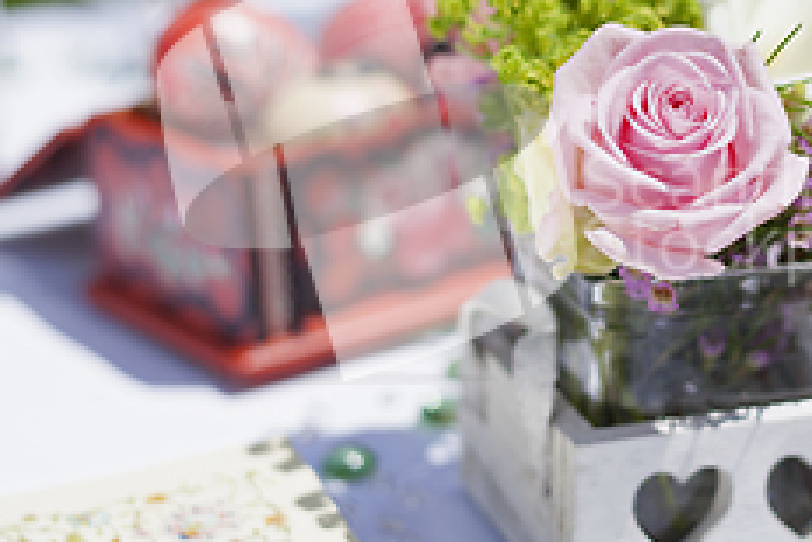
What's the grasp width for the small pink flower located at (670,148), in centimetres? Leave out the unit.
5.8
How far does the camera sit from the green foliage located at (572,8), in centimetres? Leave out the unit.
69.9
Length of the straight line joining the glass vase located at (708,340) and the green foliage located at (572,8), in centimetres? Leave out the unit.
9.3
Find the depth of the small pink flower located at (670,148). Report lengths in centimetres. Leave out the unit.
63.3
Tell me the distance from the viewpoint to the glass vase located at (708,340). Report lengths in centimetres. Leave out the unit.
68.3
